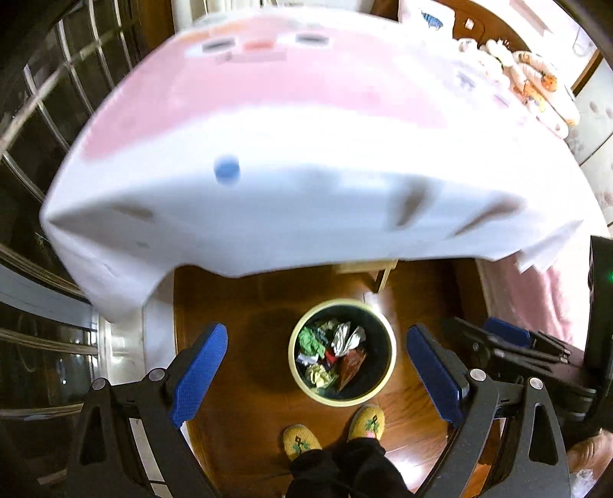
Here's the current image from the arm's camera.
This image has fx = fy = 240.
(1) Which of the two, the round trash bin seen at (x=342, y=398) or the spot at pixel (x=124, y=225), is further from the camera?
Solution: The round trash bin seen at (x=342, y=398).
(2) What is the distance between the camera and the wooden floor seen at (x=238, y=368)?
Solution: 655 millimeters.
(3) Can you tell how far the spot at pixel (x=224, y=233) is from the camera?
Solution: 154 millimeters.
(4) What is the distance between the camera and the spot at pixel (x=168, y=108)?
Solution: 122 millimeters.
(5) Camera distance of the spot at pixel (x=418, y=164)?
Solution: 126 millimeters.
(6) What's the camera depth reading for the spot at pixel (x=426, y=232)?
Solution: 189 millimeters.
